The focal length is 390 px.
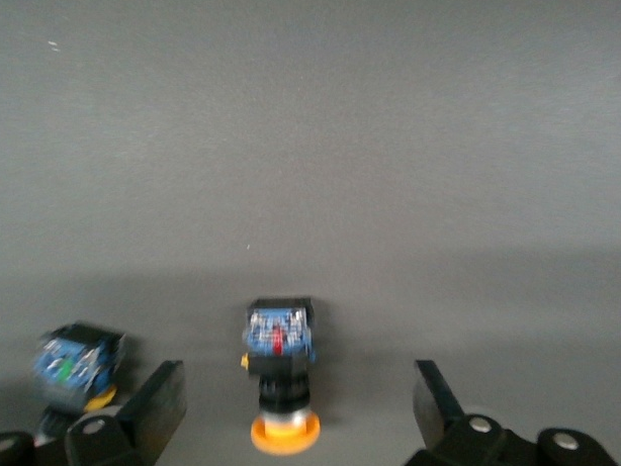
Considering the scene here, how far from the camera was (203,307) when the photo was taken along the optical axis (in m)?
0.237

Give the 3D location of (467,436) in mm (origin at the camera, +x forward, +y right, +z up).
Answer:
(99, 41, -53)

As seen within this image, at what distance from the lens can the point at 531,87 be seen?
20.8cm

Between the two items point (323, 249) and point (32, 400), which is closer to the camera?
point (323, 249)

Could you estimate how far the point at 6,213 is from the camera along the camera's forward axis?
243 millimetres

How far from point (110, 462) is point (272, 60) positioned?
199 millimetres

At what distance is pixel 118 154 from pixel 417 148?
173 millimetres

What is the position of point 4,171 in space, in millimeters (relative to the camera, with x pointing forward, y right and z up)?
(240, -187, 38)

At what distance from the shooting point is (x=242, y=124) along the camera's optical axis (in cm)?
22.4

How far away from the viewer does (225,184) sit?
228mm

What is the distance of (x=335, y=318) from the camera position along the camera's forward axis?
0.231 metres

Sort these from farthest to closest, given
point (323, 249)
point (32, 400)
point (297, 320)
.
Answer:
point (32, 400)
point (323, 249)
point (297, 320)

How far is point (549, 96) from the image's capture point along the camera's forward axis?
0.207m

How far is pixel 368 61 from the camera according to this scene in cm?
21.4

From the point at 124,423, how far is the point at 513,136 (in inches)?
8.67

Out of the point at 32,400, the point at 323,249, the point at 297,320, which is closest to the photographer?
the point at 297,320

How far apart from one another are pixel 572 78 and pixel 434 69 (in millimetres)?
73

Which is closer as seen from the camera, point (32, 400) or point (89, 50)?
point (89, 50)

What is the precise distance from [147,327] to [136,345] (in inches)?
0.56

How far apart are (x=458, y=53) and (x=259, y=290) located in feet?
0.568

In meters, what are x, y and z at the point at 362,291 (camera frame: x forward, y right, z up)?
(0.227, 0.030, -0.034)

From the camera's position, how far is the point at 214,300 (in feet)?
0.775

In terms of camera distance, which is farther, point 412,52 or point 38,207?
point 38,207
